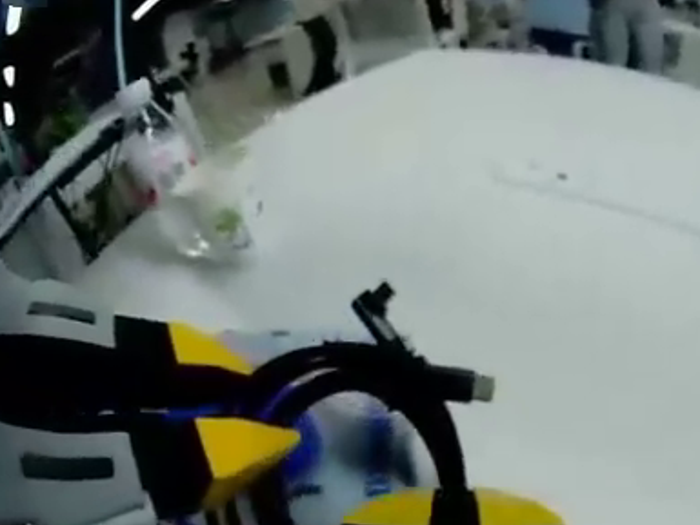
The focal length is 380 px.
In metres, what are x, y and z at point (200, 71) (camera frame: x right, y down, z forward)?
(-2.083, -2.506, 4.375)

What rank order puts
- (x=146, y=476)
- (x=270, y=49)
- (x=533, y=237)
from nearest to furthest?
(x=146, y=476) → (x=533, y=237) → (x=270, y=49)

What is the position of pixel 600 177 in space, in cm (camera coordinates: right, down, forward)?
(22.5, -8.9, 29.8)

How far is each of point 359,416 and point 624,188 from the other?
29.8cm

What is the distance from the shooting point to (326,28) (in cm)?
279.6

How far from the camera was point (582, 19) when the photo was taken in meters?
1.623

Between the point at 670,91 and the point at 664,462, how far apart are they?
0.697 meters

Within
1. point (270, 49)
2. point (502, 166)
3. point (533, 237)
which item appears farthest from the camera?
point (270, 49)

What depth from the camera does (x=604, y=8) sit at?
154.4cm

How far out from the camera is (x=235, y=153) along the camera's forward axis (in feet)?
1.054

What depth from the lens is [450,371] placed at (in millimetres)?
117

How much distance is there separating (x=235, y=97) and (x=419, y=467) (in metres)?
4.836

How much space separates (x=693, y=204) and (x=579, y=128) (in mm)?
181

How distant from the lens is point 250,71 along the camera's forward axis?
14.224 feet

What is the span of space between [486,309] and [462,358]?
0.038 metres

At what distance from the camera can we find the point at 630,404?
146mm

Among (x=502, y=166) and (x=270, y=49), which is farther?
(x=270, y=49)

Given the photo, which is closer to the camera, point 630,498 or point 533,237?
point 630,498

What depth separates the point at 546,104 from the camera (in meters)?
0.458

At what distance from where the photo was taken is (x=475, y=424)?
16.9 centimetres

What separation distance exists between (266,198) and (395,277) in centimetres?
20.8

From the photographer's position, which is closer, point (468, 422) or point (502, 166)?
point (468, 422)

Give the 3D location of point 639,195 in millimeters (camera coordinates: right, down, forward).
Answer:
(246, -70, 267)
